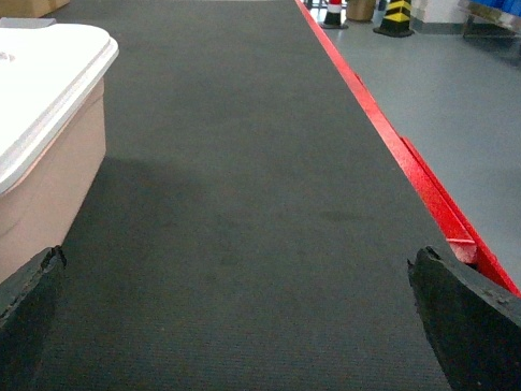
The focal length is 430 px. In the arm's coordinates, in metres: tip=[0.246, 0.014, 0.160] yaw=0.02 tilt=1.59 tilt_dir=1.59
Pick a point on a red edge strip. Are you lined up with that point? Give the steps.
Red edge strip: at (472, 249)
Where the gripper would land if lowered vertically: below the image
Gap right in the image ~ 0.265 m
Gap up in the image ~ 0.262 m
Image right, in the arm's axes = (cos(yaw), sin(yaw)) = (cos(0.02), sin(0.02)) = (1.000, 0.020)
Image up, in the arm's axes = (-sin(yaw), cos(yaw)) = (-0.020, 1.000)
Move = gap right * image right + gap up * image up = 0.265 * (1.000, 0.020) + 0.262 * (-0.020, 1.000) = (0.260, 0.267) m
New position = tip + move = (0.246, 0.014) + (0.260, 0.267) = (0.506, 0.281) m
Distance to move = sqrt(0.260**2 + 0.267**2) = 0.373 m
Lined up (within 0.02 m)? 0.373 >= 0.02, so no
